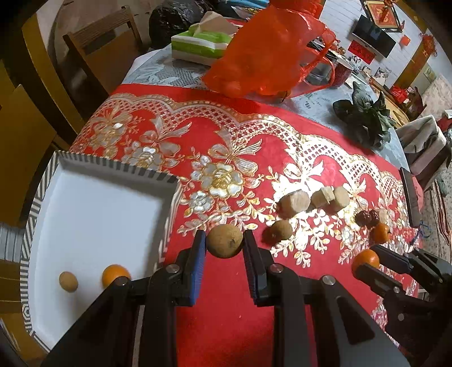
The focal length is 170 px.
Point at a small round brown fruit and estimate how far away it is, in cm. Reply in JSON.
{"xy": [225, 240], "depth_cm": 10.7}
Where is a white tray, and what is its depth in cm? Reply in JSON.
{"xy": [93, 220], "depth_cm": 17.2}
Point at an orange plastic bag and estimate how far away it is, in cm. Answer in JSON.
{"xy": [271, 51], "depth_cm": 18.3}
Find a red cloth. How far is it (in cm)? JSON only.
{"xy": [226, 135], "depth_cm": 24.0}
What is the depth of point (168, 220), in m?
0.152
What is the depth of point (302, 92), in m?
0.278
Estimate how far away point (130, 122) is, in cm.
23.6
